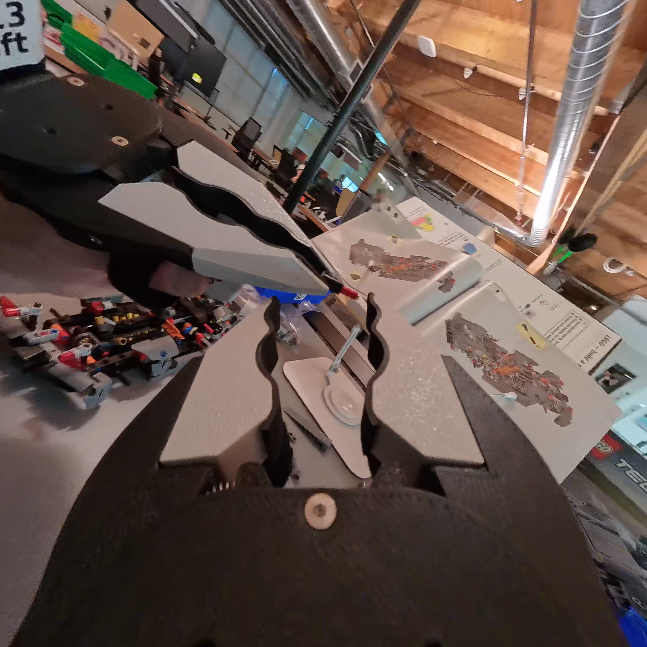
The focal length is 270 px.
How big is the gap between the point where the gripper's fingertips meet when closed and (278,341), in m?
0.399

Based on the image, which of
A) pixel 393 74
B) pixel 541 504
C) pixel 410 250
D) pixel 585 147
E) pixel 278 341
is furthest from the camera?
pixel 393 74

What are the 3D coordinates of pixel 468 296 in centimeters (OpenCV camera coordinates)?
(22.6, -4.2, 42.4)

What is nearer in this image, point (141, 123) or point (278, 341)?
point (141, 123)

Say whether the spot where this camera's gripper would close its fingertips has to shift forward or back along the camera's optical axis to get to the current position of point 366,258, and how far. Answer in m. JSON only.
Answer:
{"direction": "forward", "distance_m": 0.338}

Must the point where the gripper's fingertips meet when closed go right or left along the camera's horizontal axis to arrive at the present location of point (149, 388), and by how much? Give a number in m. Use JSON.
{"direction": "left", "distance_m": 0.196}

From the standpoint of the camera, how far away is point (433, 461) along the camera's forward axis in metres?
0.062

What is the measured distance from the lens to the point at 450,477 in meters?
0.059

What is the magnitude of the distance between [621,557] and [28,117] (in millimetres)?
779

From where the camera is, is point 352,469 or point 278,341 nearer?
point 352,469

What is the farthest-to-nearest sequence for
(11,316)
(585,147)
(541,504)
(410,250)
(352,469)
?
1. (585,147)
2. (410,250)
3. (352,469)
4. (11,316)
5. (541,504)

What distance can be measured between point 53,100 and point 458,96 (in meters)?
5.818

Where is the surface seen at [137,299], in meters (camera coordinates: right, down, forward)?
(-0.094, -0.012, 0.138)

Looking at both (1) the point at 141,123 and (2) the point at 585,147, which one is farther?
(2) the point at 585,147

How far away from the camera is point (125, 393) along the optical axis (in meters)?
0.284

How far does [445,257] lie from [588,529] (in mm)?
496

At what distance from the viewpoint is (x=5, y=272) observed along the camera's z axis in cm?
14.6

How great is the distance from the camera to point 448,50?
3.272 metres

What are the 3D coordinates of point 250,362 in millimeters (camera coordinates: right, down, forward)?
(-24, 13, 88)

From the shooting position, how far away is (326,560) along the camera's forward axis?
0.143 ft

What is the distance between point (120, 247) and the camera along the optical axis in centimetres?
11.0

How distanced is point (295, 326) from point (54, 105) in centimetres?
47.3

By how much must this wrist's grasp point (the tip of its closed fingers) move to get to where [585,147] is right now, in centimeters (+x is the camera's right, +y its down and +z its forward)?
(310.2, -206.4, 305.8)

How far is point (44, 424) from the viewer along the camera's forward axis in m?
0.225

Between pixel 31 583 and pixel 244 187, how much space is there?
10.55 inches

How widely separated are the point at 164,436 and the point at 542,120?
5.411 meters

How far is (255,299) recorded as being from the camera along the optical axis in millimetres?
550
